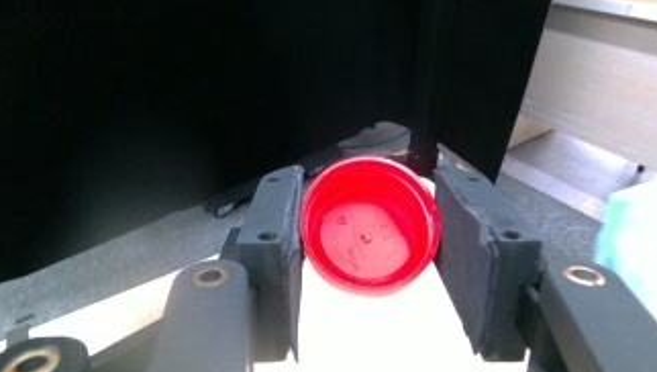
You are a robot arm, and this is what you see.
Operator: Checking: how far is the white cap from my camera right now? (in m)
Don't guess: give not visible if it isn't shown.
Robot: not visible
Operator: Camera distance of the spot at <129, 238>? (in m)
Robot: Approximately 1.56 m.
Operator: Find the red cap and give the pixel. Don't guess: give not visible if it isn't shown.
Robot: <370, 225>
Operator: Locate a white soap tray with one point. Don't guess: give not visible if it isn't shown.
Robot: not visible
